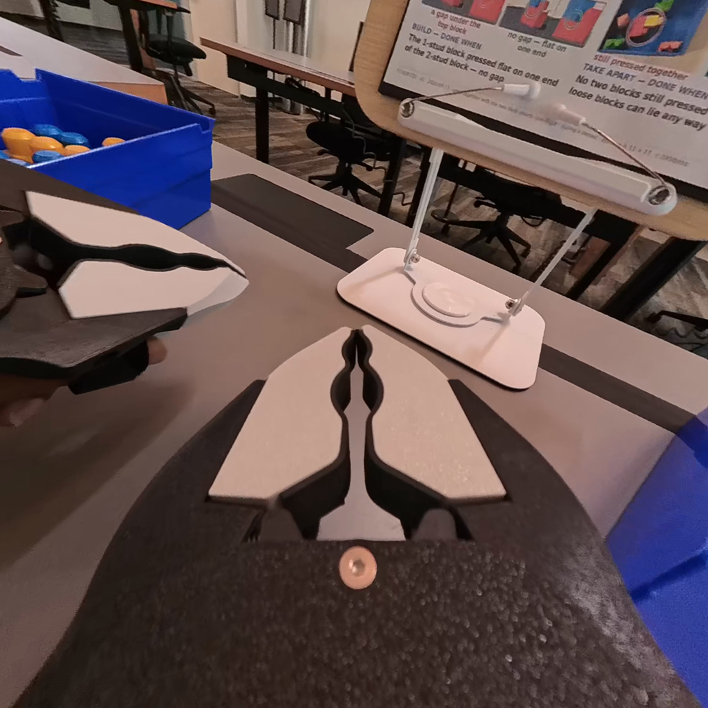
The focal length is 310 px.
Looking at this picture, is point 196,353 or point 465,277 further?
point 465,277

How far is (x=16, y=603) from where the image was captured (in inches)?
5.39

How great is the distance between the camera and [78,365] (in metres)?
0.107

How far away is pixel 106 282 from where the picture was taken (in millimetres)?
124

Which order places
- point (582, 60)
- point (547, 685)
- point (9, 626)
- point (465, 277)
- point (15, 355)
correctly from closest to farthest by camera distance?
point (547, 685)
point (15, 355)
point (9, 626)
point (582, 60)
point (465, 277)

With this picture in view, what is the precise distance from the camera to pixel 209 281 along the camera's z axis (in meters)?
0.158

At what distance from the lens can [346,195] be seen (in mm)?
2380

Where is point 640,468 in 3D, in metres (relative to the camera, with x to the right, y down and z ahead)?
(0.237, 0.093, 0.254)

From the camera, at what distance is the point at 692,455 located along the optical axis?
0.660ft

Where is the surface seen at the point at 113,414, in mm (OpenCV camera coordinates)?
(-154, 38, 202)

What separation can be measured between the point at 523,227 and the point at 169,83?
10.644ft

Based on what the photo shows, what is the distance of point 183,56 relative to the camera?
9.523 feet

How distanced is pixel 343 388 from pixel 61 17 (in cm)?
691.3

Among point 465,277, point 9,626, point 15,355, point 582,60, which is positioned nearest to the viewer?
point 15,355

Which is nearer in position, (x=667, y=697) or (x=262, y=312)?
(x=667, y=697)

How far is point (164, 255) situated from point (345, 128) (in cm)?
241.7

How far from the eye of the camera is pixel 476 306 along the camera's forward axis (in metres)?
0.363

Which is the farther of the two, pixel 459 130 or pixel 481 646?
pixel 459 130

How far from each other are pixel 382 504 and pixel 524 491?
0.032m

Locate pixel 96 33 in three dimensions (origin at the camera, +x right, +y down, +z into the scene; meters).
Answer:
(-3.655, -4.571, 4.377)

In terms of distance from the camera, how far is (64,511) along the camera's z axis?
162 mm

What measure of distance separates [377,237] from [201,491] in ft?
1.466

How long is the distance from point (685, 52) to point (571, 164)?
79mm
